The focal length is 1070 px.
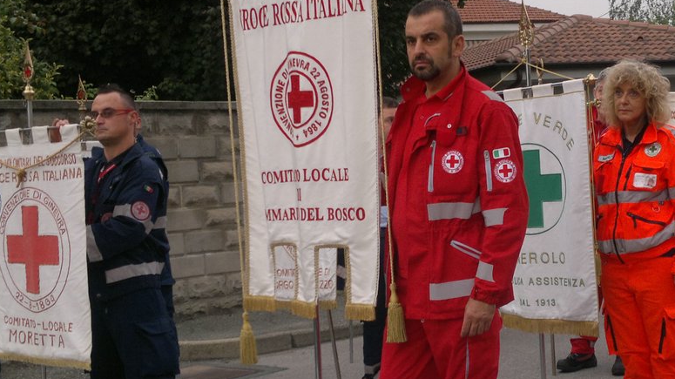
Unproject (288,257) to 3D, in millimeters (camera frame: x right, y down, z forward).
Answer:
(-202, 287, 4537)

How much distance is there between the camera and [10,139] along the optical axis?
5617 millimetres

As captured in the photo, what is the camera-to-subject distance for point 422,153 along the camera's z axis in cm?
414

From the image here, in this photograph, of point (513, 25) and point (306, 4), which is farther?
point (513, 25)

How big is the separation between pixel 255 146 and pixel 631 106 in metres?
2.05

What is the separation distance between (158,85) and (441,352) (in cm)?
1100

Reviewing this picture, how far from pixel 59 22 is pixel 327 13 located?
10.3 metres

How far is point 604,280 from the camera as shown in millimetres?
5528

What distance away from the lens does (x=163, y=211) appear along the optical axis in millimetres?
5558

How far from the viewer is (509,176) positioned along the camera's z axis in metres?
3.99

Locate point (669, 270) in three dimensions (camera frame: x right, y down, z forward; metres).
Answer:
(1.68, 0.41, 5.29)

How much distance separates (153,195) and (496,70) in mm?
17500

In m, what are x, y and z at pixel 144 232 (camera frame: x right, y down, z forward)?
(-0.93, 0.21, 5.31)

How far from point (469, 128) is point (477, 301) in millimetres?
657

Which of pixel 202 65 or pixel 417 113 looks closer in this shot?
pixel 417 113

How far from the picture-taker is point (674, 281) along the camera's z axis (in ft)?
17.4

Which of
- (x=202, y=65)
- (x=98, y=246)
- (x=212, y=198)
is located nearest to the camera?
(x=98, y=246)

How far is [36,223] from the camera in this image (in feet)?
17.8

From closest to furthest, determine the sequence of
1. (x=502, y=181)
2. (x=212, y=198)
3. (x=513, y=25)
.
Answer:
(x=502, y=181) < (x=212, y=198) < (x=513, y=25)

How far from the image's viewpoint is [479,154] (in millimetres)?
4022

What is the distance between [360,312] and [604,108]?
2.07 metres

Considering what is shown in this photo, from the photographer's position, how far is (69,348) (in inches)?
207

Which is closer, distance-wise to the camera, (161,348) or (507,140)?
(507,140)
